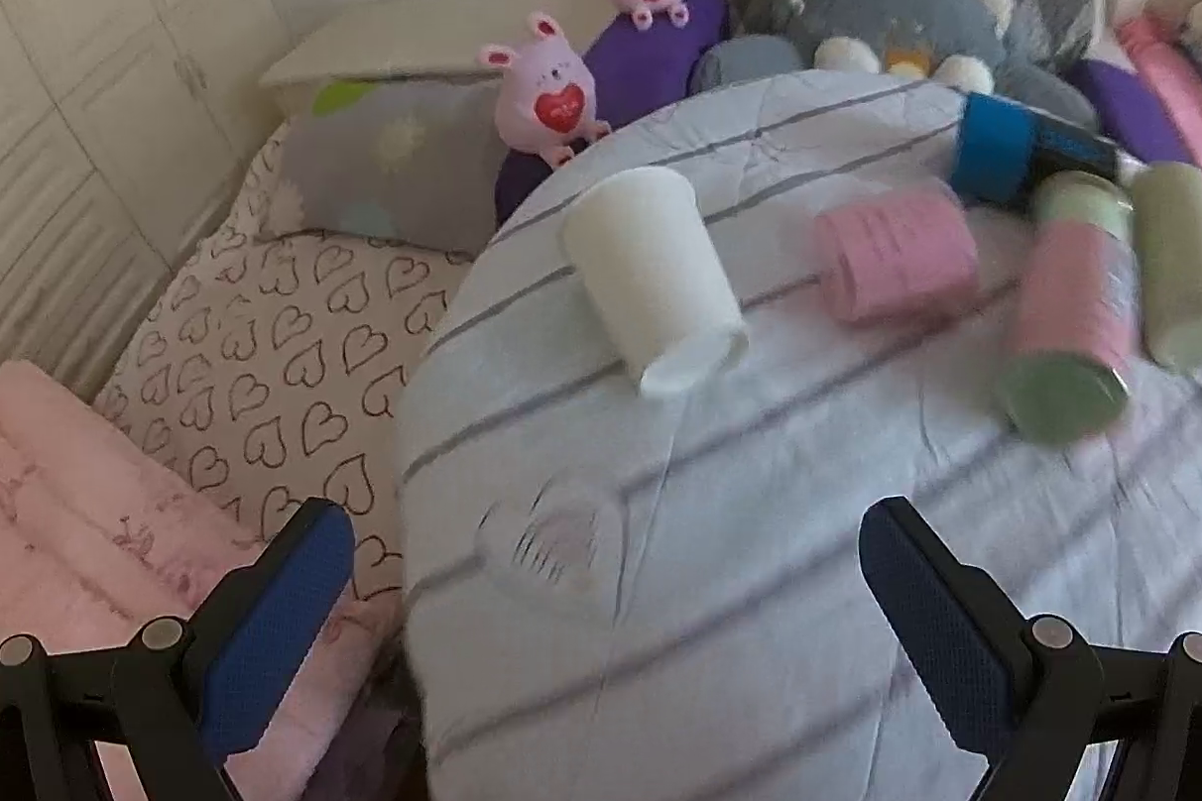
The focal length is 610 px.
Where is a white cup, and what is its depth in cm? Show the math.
Position in the image: (652, 281)
Opposite edges: (607, 177), (707, 378)
Size in the image = sqrt((707 - 607)^2 + (378 - 177)^2) = 225 px
True size ≈ 10.0 cm
Depth = focal length * true size / size in the image = 610 * 10.0 / 225 = 27.1 cm
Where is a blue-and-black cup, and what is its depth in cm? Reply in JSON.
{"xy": [1028, 152], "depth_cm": 27.8}
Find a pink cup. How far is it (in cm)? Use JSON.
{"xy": [900, 251], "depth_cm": 25.0}
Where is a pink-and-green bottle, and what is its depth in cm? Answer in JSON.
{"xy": [1073, 330], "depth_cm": 19.6}
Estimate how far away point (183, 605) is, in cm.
47.1
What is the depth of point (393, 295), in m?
0.958
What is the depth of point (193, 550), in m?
0.533
